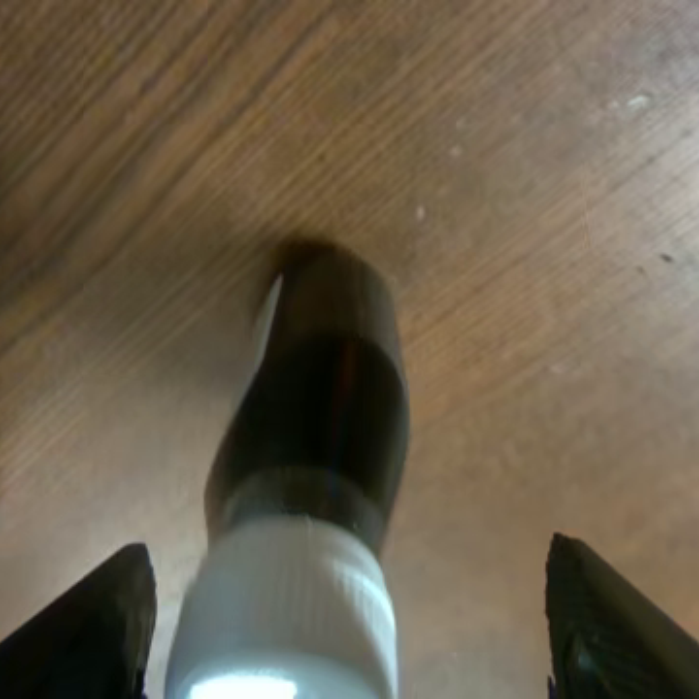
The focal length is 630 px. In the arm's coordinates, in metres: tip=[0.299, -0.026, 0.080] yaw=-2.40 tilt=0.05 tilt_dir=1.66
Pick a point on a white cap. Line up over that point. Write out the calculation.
White cap: at (286, 628)
Spot straight below the gripper: (337, 328)
Gap right in the image ≈ -0.004 m
Gap up in the image ≈ 0.010 m (measured in the arm's xy plane; from this camera angle, the point appears below the landing spot)
Image right, in the arm's axes = (cos(yaw), sin(yaw)) = (cos(-2.40), sin(-2.40)) = (-0.737, -0.675)
Image up, in the arm's axes = (-sin(yaw), cos(yaw)) = (0.675, -0.737)
Move = gap right × image right + gap up × image up = -0.004 × (-0.737, -0.675) + 0.010 × (0.675, -0.737) = (0.010, -0.005) m
Target = tip + move = (0.299, -0.026) + (0.010, -0.005) = (0.309, -0.031) m
Distance to move = √(0.010² + (-0.005)²) = 0.011 m
Already lined up (within 0.02 m)? 0.011 < 0.02, so yes
